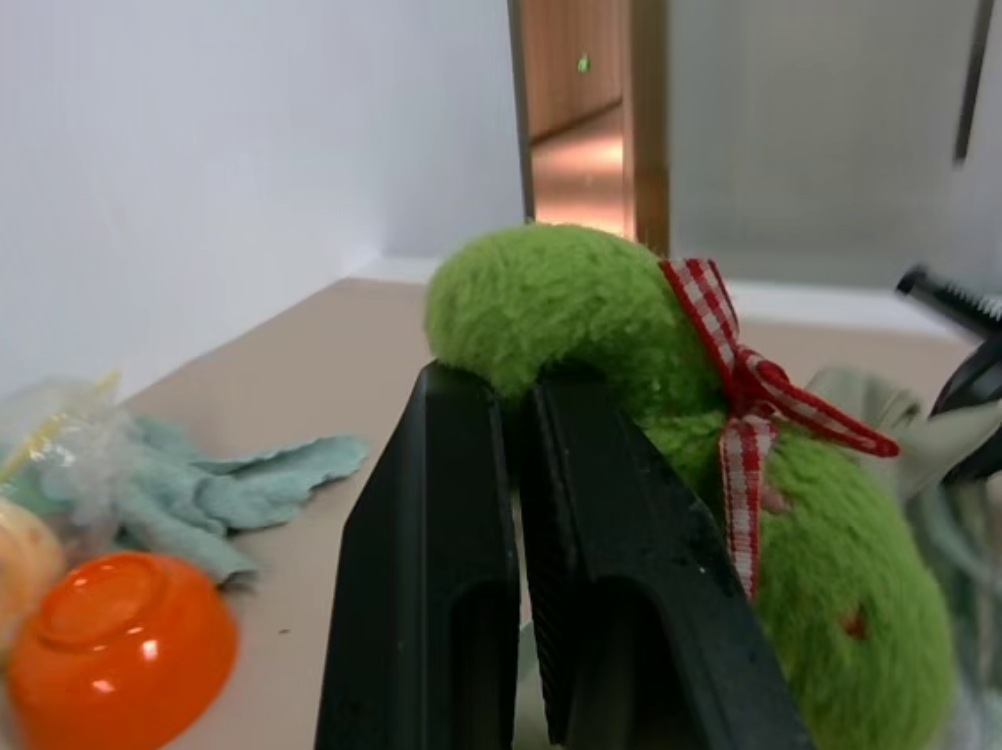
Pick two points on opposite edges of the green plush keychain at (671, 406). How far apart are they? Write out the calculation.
True size: about 7.3 cm
Edges: (502, 233), (952, 695)
Apparent size = sqrt((952 - 502)^2 + (695 - 233)^2) = 645 px
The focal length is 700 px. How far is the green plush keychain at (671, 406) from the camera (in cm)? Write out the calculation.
Depth = focal length * true size / apparent size = 700 * 7.3 / 645 = 7.9 cm
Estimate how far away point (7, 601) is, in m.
0.34
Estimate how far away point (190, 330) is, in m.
0.70
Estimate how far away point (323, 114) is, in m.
0.83
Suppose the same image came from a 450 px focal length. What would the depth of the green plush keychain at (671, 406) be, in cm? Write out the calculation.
Depth = focal length * true size / apparent size = 450 * 7.3 / 645 = 5.1 cm
